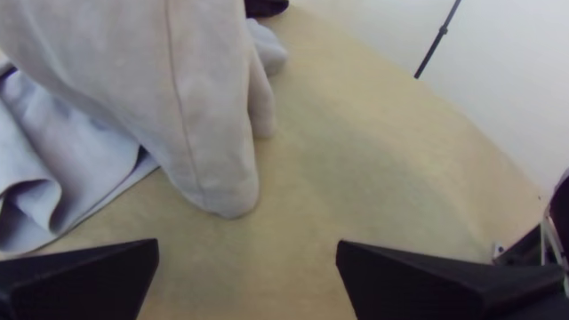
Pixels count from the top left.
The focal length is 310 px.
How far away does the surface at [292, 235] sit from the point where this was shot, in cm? 14.6
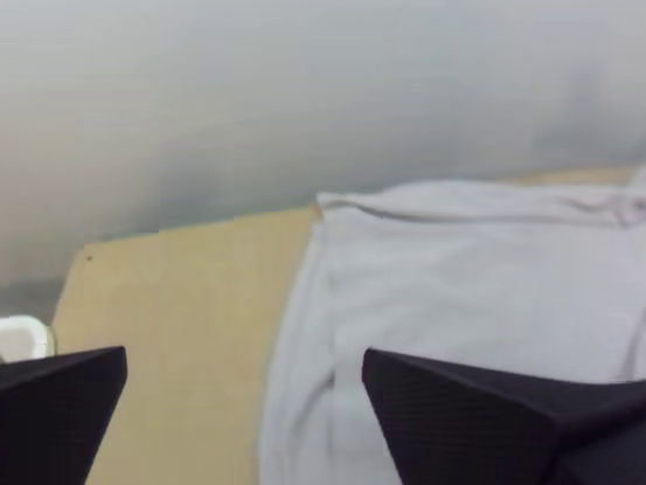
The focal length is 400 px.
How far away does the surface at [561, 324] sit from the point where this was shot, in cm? 32.7
